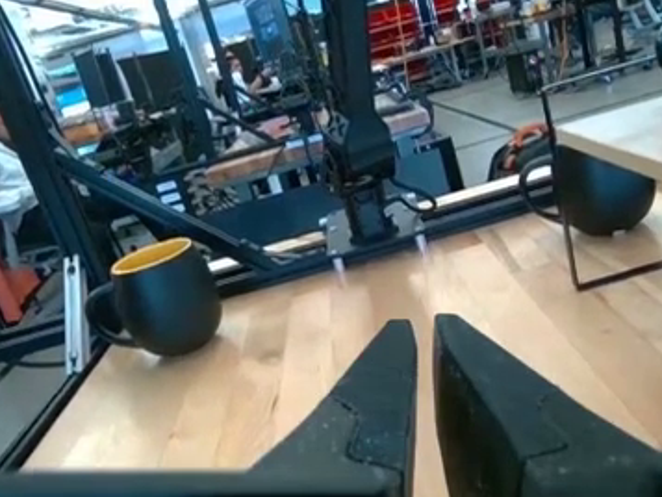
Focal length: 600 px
1. Depth estimate for the spot at pixel (371, 132), please. Report lengths in feet.
2.4 feet.
2. If you measured from the camera, how much farther would the spot at pixel (512, 50) be than the spot at pixel (138, 73) (feet)?
2.8 feet.
3. Distance from the spot at pixel (512, 50) to the spot at pixel (492, 288) (feet)?
16.0 feet.
4. From the viewpoint of this shot, is the spot at pixel (544, 41) under 9 feet away?
No.
5. What is the Euclidean distance between the spot at pixel (138, 73) and the spot at pixel (544, 41) (feet)?
10.3 feet.
6. The spot at pixel (301, 458) from the spot at pixel (140, 71), distance (feet)?
14.4 feet.
7. How far is the spot at pixel (301, 458) from me, looking through this camera (feet)?
0.2 feet.
8. Tell me the distance from the camera to the spot at pixel (492, 288). Report lengths in feet.
1.9 feet.
